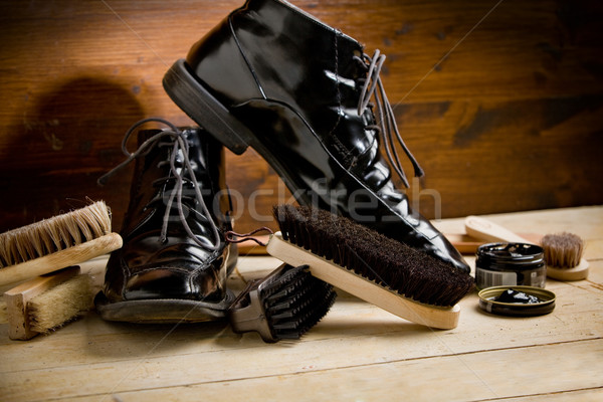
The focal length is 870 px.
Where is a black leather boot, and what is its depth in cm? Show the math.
Pixel: (173, 233)
Opposite edges: (159, 320), (187, 129)
Span in the image = √((187 − 159)² + (320 − 129)²) = 193 px
True span ≈ 17.2 cm
Distance = focal length × true span / span in the image = 870 × 17.2 / 193 = 77.5 cm
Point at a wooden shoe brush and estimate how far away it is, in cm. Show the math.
Pixel: (370, 265)
Opposite edges: (273, 211), (458, 306)
Span in the image = √((458 − 273)² + (306 − 211)²) = 208 px
True span ≈ 17.3 cm
Distance = focal length × true span / span in the image = 870 × 17.3 / 208 = 72.4 cm
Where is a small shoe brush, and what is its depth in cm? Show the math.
Pixel: (550, 243)
Opposite edges: (465, 220), (587, 265)
Span in the image = √((587 − 465)² + (265 − 220)²) = 130 px
True span ≈ 12.8 cm
Distance = focal length × true span / span in the image = 870 × 12.8 / 130 = 85.7 cm
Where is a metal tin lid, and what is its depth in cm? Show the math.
Pixel: (517, 307)
Opposite edges: (479, 300), (554, 303)
Span in the image = √((554 − 479)² + (303 − 300)²) = 75 px
True span ≈ 6.4 cm
Distance = focal length × true span / span in the image = 870 × 6.4 / 75 = 74.2 cm
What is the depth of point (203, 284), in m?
0.725
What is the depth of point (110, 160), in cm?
103.3
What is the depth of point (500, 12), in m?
1.132
